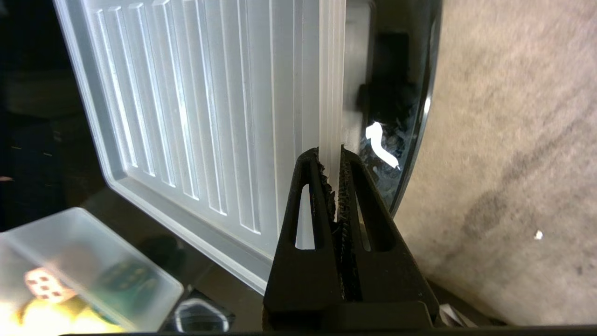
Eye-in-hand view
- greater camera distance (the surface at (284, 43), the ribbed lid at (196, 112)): the ribbed lid at (196, 112)
